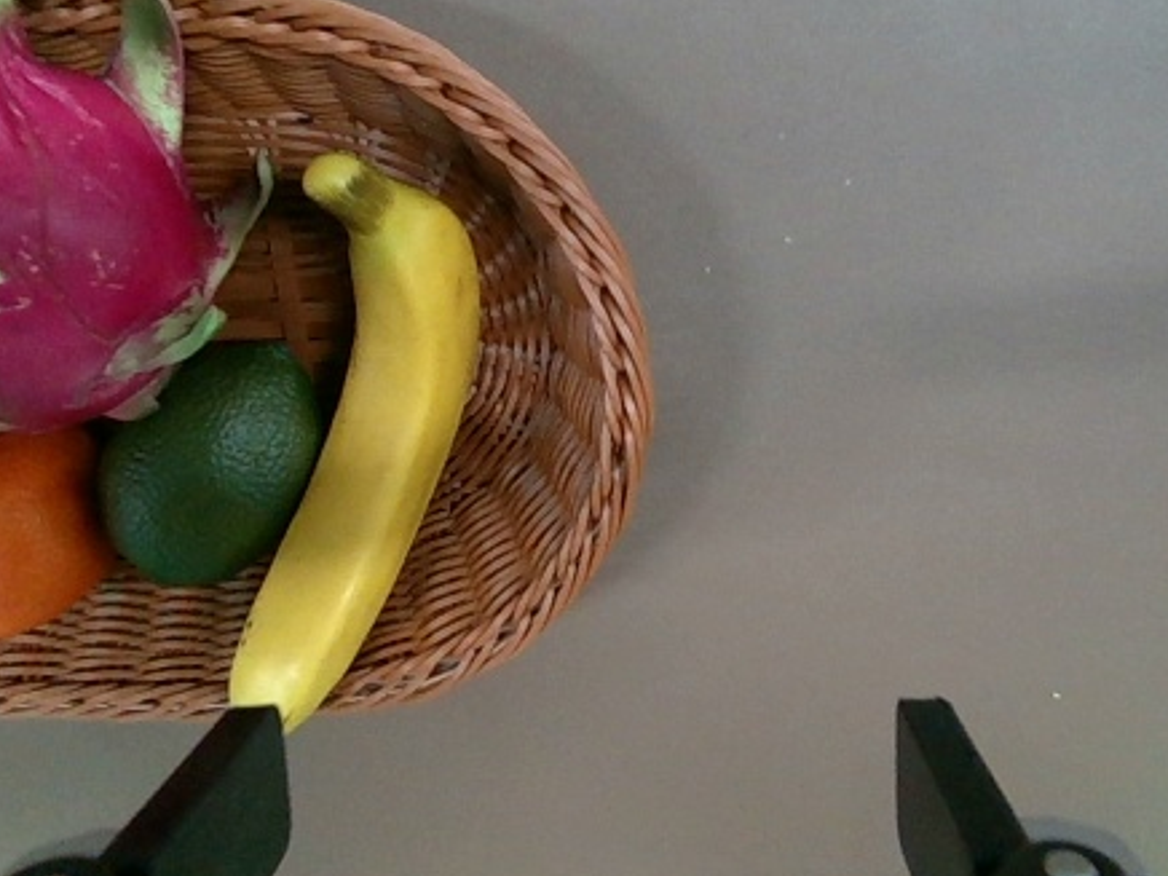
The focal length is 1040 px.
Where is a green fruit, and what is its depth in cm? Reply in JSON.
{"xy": [204, 478], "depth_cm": 32.6}
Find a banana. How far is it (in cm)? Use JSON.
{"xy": [336, 566], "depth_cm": 33.3}
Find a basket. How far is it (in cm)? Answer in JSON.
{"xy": [306, 76], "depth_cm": 31.6}
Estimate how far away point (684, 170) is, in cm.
36.8
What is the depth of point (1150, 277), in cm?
38.6
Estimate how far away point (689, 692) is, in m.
0.438
